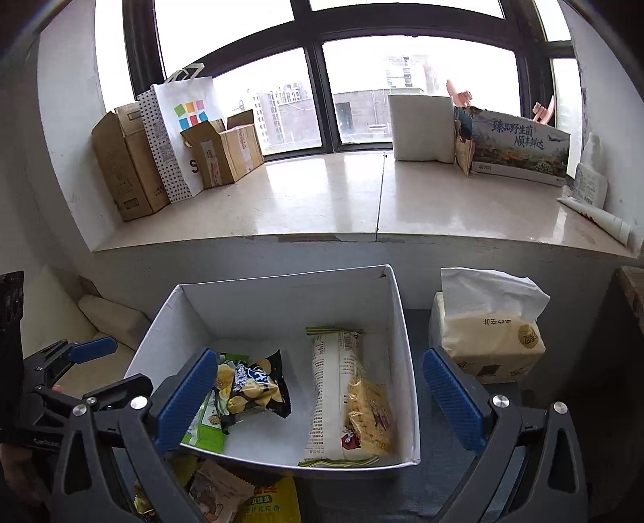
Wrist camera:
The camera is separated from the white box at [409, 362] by 0.175 m.
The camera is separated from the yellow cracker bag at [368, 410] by 0.200 m.
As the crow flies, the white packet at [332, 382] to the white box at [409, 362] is 0.099 m.
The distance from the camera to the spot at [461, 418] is 0.067 m.
